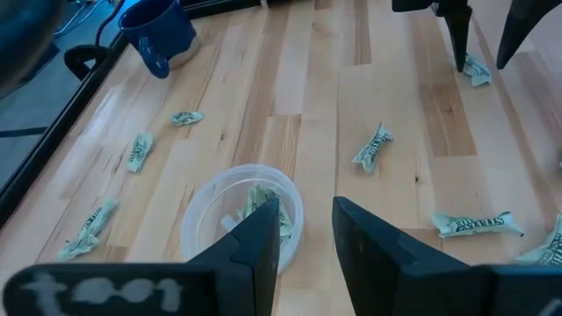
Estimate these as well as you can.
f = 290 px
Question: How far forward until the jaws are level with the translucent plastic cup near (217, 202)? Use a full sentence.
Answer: Along where the gripper points, the separation between its tips and the translucent plastic cup near (217, 202) is 14.5 cm.

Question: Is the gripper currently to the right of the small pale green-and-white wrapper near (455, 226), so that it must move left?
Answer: no

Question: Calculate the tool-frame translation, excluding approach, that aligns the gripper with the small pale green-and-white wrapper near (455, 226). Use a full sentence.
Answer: The in-plane displacement from the gripper axis to the small pale green-and-white wrapper near (455, 226) amounts to 12.8 cm to the right and 7.2 cm down.

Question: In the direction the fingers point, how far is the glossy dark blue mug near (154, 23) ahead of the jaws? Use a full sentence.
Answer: In the gripper's forward direction, the gap from the tips to the glossy dark blue mug near (154, 23) measures 38.0 cm.

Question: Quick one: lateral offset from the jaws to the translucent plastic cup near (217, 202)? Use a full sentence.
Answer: The TCP must translate sideways to align with the translucent plastic cup near (217, 202), by 7.3 cm to the left.

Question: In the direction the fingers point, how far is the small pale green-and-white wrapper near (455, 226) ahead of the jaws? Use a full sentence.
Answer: The axial distance from the jaws to the small pale green-and-white wrapper near (455, 226) is 10.0 cm.

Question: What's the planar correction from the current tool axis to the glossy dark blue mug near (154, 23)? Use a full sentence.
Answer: The sideways and vertical offset from the gripper's axis to the glossy dark blue mug near (154, 23) is 20.7 cm to the left and 10.6 cm up.

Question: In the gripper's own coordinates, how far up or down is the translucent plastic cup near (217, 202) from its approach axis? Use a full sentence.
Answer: The up/down move of the end effector in its own frame that lines it up with the translucent plastic cup near (217, 202) is 7.4 cm down.

